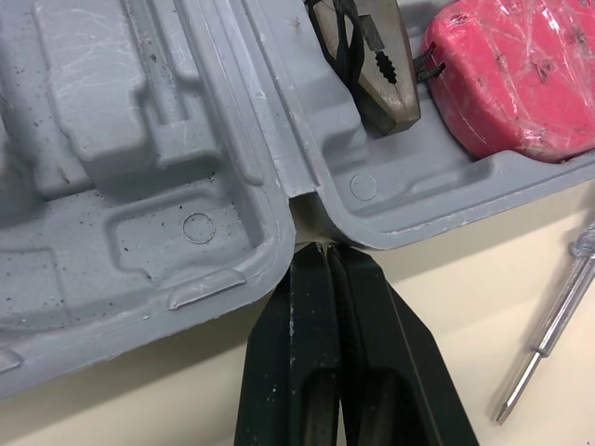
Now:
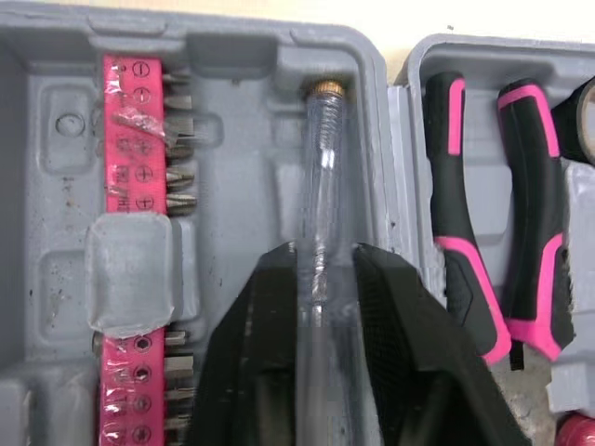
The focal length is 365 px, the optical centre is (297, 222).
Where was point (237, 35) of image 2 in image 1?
out of view
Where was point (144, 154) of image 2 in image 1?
out of view
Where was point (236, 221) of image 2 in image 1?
out of view
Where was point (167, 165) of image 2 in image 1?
out of view
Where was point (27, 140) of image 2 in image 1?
out of view
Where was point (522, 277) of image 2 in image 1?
out of view
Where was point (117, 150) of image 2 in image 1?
out of view
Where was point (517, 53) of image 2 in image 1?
out of view
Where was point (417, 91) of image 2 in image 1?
out of view
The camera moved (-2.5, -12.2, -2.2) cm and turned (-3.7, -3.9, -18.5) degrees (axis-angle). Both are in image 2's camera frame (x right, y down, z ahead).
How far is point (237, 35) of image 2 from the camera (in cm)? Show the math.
Match in image 1: out of view, so can't triangulate
Estimated depth: about 10.4 cm
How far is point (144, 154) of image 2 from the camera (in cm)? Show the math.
Match in image 1: out of view, so can't triangulate
Estimated depth: about 9.8 cm
